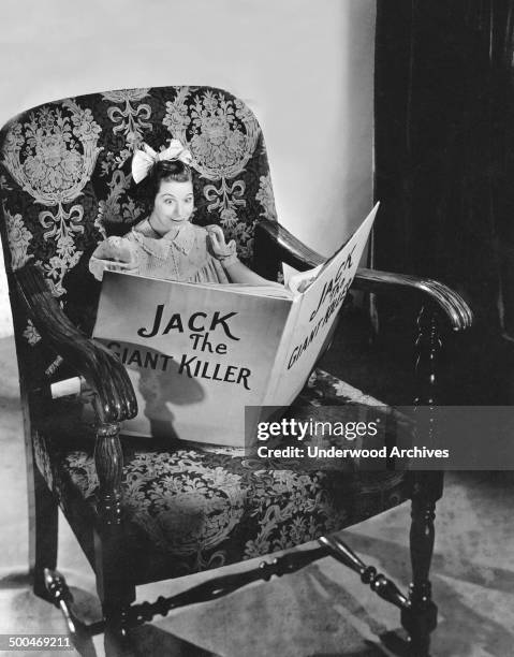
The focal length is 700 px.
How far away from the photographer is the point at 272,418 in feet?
3.28

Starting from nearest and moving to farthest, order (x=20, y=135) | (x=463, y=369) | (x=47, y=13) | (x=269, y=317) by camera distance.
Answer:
(x=269, y=317) → (x=20, y=135) → (x=47, y=13) → (x=463, y=369)

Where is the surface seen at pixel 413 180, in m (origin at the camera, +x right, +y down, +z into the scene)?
(0.41, -0.39, 1.84)

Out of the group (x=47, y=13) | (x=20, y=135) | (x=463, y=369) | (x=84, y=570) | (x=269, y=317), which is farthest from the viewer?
(x=463, y=369)

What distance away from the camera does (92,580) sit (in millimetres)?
1258

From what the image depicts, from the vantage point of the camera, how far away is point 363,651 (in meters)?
1.14

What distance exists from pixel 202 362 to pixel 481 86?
3.44 ft

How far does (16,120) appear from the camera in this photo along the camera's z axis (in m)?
1.06

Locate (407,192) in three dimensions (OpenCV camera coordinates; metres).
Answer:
(0.40, -0.37, 1.87)

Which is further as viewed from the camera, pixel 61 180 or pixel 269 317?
pixel 61 180

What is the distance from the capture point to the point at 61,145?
1.09 metres

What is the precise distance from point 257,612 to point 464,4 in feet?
4.47

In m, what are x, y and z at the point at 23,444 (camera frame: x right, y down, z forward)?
(-0.51, 0.25, 1.52)

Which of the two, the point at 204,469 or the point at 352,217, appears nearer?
the point at 204,469

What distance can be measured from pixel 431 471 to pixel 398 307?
1.02m

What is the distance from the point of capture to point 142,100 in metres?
1.15

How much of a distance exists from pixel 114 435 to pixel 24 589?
22.3 inches

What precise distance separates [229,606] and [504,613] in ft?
1.56

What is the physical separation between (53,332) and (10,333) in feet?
3.04

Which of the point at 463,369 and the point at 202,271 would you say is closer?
the point at 202,271

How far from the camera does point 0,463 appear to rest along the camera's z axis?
4.87 ft

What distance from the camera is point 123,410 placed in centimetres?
79

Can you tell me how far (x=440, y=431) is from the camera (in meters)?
1.10
